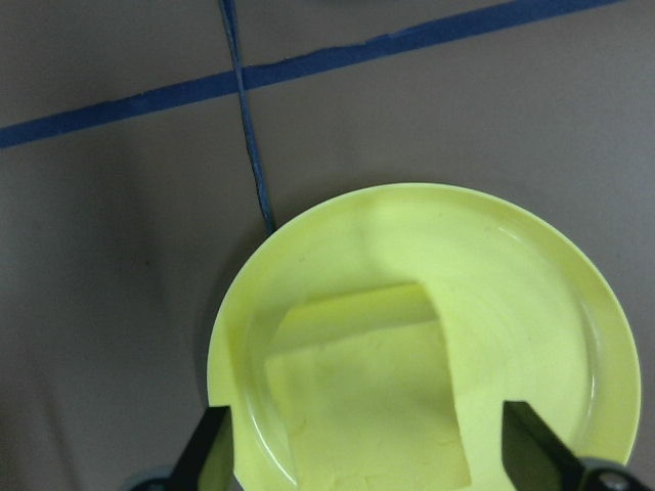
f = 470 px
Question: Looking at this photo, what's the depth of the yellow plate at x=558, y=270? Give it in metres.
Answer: Around 0.205 metres.

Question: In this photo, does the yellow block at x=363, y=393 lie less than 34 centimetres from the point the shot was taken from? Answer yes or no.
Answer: Yes.

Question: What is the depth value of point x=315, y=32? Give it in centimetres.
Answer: Around 21.2 centimetres.

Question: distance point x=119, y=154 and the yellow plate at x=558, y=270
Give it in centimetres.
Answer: Around 21.3 centimetres.

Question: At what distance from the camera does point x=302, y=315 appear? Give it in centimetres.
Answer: Around 21.1 centimetres.

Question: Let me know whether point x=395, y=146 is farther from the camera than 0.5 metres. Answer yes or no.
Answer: No.

